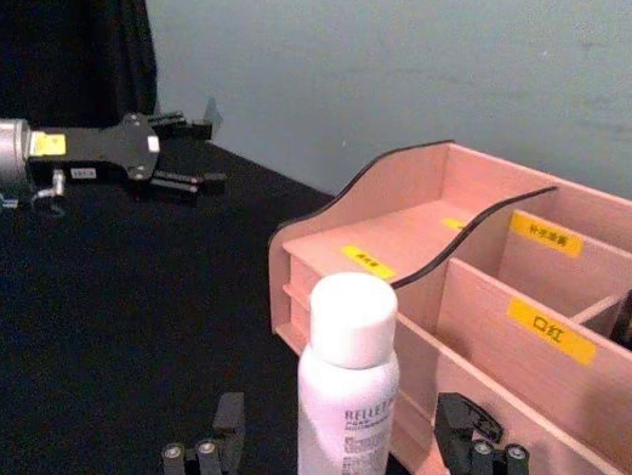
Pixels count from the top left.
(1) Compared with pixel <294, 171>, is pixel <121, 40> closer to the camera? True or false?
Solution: False
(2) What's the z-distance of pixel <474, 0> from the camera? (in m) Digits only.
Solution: 0.446
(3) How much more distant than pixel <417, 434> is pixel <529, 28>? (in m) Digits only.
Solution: 0.128
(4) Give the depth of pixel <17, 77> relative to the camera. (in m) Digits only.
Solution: 0.857
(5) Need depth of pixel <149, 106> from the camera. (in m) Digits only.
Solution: 1.020
